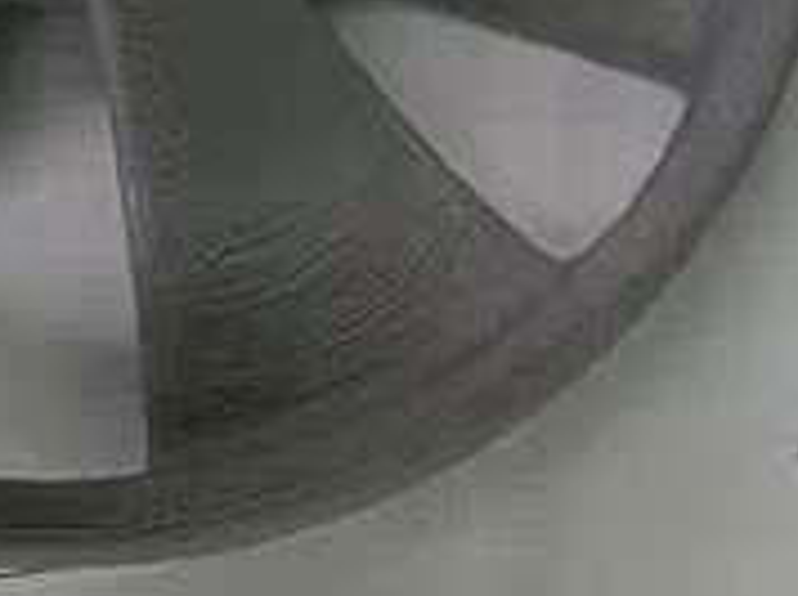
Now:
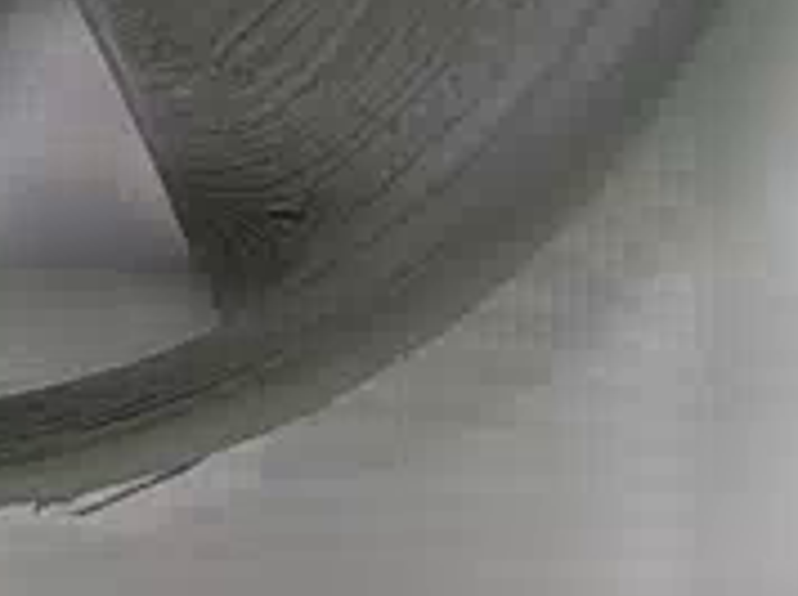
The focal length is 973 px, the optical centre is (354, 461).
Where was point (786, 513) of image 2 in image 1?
out of view
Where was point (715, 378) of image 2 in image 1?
[531, 501]
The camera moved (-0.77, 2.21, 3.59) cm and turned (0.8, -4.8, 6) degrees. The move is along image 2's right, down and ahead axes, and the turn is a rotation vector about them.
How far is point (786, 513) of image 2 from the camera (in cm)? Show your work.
In image 1: out of view, so can't triangulate
Depth by eye ≈ 17.5 cm
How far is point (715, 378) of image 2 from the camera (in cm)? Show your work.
In image 1: (531, 501)
Lens distortion: small
Without the rotation = (531, 501) rotated by (-0.8, 4.8, -6) degrees = (621, 492)
Shift in y = 492 - 378 = 114 px
Pixels from centre = 492 - 461 = 31 px
Depth = (focal length · move down - pixels from centre · move ahead) / shift = (973 · 2.21 - 31 · 3.59) / 114 = (2150.33 - 111.29) / 114 = 2039.04 / 114 = 17.9 cm
